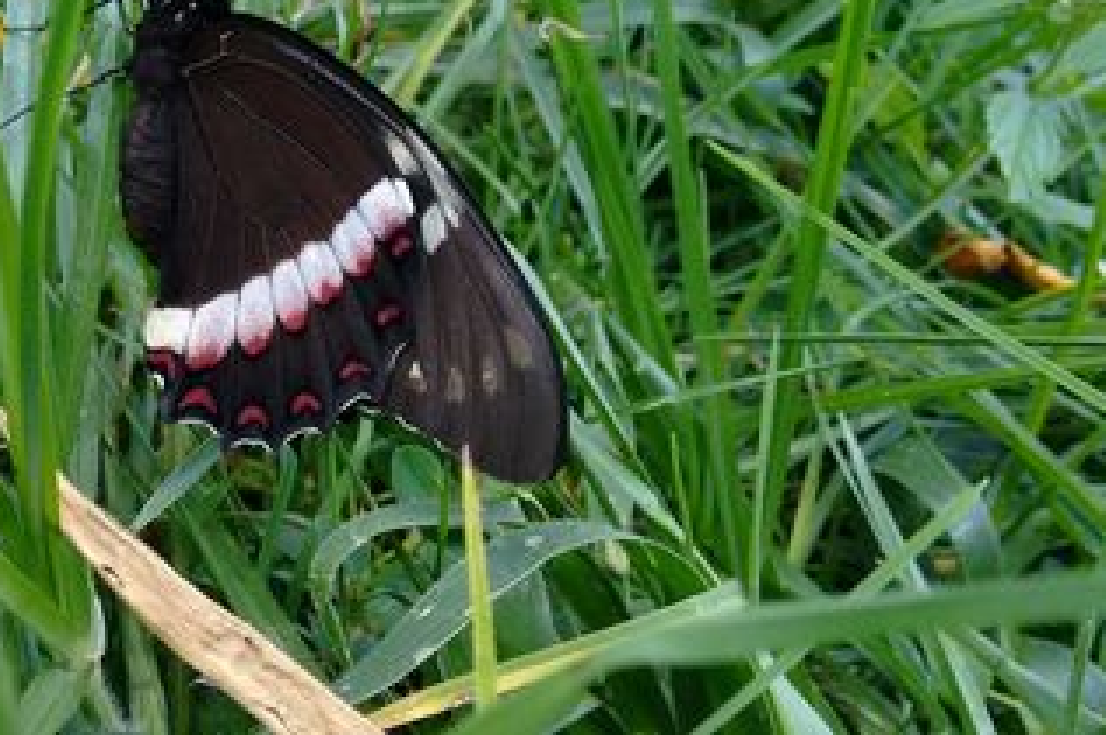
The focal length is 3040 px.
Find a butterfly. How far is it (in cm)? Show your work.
Position in the image: (316, 246)
Opposite edges: (134, 36), (519, 477)
Span in the image = √((519 − 134)² + (477 − 36)²) = 585 px
Actual span ≈ 6.3 cm
Depth = focal length × actual span ÷ span in the image = 3040 × 6.3 ÷ 585 = 32.7 cm
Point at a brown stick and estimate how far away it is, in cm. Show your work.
Position in the image: (204, 628)
Opposite edges: (61, 509), (376, 733)
Span in the image = √((376 − 61)² + (733 − 509)²) = 387 px
Actual span ≈ 3.3 cm
Depth = focal length × actual span ÷ span in the image = 3040 × 3.3 ÷ 387 = 25.9 cm
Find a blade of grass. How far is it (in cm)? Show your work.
Position in the image: (477, 586)
Opposite edges: (467, 449), (488, 705)
Span in the image = √((488 − 467)² + (705 − 449)²) = 257 px
Actual span ≈ 2.1 cm
Depth = focal length × actual span ÷ span in the image = 3040 × 2.1 ÷ 257 = 24.8 cm
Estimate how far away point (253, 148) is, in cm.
34.9
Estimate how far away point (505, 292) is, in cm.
31.2
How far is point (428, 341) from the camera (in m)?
0.32
